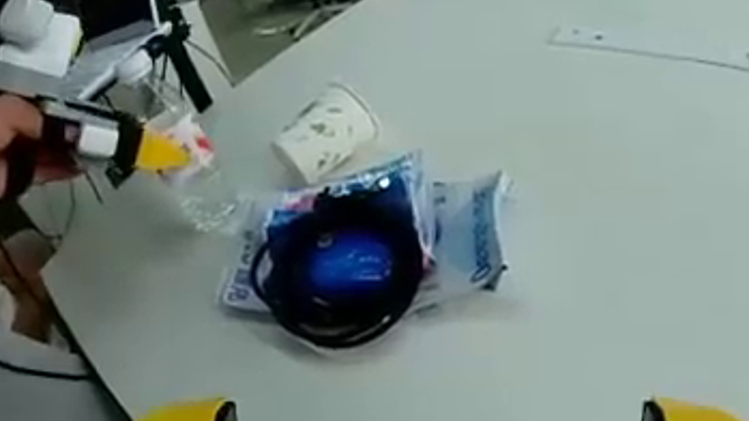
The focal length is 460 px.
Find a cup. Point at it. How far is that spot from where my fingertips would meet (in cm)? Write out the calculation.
Where the fingertips would meet: pixel (462, 390), depth ≈ 12.8 cm
Cup: pixel (335, 125), depth ≈ 37.8 cm
Forward = object depth - fingertip depth = 37.8 - 12.8 = 25.0 cm
Right of the fingertips ≈ -8.7 cm
Down from the fingertips ≈ -12.3 cm
Straight-line distance = √(forward² + right² + down²) = √(25.0² + (-8.7)² + (-12.3)²) = 29.2 cm
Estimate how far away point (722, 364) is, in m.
0.20
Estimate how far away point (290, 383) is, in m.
0.26
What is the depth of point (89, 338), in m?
0.32
